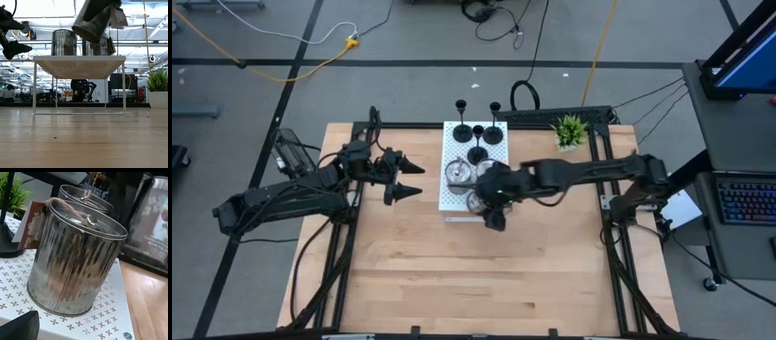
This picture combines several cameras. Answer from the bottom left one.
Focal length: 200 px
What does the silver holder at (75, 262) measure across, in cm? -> Approximately 6.7 centimeters.
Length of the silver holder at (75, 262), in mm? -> Around 111 millimeters long.
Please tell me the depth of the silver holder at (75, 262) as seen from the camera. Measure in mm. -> 163 millimeters.
